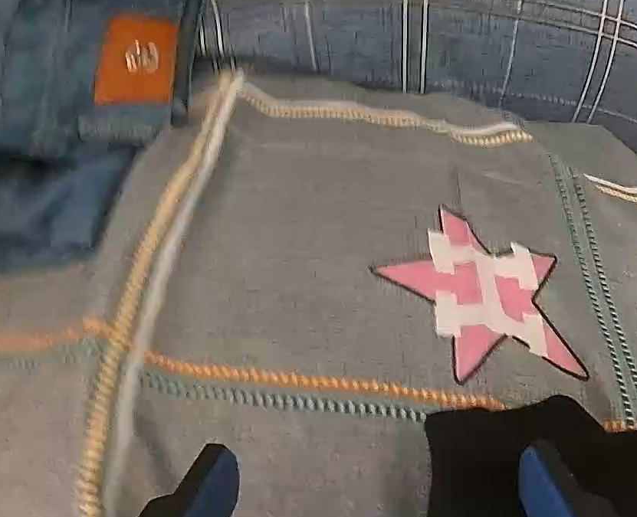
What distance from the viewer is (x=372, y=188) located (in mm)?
256

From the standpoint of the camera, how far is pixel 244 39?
33.0cm

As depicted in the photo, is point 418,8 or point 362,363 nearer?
point 362,363

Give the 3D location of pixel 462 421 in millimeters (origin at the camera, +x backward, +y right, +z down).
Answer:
(-167, 55, 62)

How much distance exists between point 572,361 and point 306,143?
194 mm

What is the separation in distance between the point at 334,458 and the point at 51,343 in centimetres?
14.1

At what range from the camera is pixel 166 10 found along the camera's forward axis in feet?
0.98

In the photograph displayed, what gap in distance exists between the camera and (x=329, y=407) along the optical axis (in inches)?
6.95

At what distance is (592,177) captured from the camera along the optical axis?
0.945ft

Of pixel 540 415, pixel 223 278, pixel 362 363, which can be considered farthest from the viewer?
pixel 223 278

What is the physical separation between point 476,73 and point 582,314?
0.725ft

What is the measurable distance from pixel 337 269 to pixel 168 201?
0.09m

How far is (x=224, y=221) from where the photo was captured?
235mm

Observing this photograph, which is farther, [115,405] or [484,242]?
[484,242]

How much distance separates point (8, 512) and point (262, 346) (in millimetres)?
135

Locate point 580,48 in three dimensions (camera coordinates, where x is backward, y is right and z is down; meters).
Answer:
(-0.308, 0.200, -0.177)

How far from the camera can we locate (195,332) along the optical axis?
19.4 centimetres

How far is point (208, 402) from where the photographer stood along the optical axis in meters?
0.17

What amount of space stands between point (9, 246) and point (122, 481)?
149 mm

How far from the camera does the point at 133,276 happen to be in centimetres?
20.5

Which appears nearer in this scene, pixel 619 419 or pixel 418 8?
pixel 619 419

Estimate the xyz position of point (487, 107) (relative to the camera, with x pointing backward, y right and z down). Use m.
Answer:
(-0.336, 0.126, -0.120)

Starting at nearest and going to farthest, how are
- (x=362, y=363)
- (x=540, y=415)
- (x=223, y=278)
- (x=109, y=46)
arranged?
(x=540, y=415)
(x=362, y=363)
(x=223, y=278)
(x=109, y=46)
